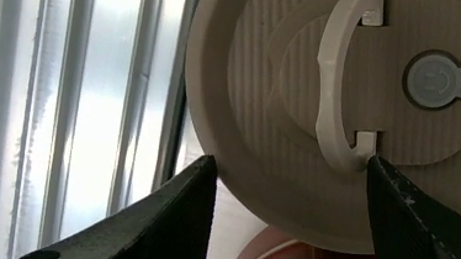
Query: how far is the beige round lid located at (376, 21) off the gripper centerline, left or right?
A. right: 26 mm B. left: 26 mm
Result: A.
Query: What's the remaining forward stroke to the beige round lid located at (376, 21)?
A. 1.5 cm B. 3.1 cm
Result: B.
